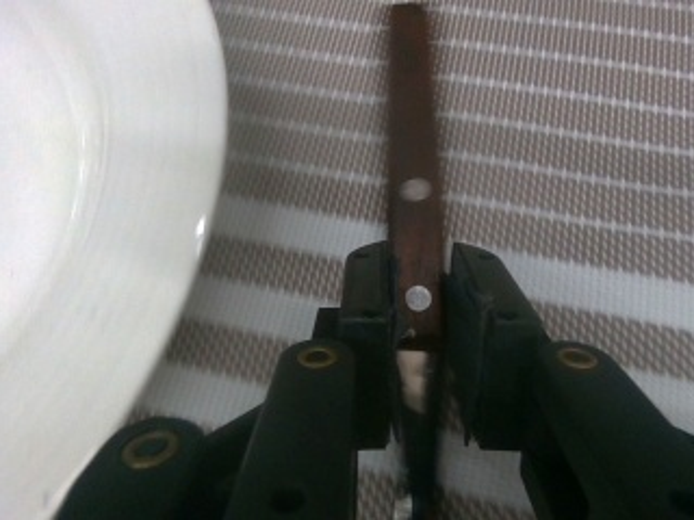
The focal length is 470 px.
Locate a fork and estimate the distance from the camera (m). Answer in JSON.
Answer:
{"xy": [415, 204], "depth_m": 0.092}

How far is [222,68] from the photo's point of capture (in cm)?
9.8

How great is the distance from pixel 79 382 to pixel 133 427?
1.9cm

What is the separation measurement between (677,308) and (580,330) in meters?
0.02

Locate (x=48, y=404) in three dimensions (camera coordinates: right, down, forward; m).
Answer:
(-0.051, 0.025, 0.084)

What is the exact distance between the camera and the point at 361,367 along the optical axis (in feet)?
0.24

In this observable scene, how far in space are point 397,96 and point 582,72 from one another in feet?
0.19

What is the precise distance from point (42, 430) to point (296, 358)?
0.05 m

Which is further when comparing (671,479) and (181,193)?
(181,193)

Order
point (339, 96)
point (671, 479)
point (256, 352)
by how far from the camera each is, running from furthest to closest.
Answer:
point (339, 96), point (256, 352), point (671, 479)

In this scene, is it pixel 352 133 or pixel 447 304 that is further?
pixel 352 133

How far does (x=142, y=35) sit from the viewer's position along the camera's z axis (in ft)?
0.36

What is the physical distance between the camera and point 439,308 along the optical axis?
0.283 ft

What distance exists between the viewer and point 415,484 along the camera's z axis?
8.3 centimetres

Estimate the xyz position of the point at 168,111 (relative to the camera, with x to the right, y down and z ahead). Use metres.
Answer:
(-0.037, -0.031, 0.100)

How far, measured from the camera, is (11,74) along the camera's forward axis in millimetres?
133

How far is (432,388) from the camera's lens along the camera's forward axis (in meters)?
0.08

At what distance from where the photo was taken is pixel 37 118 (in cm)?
12.9
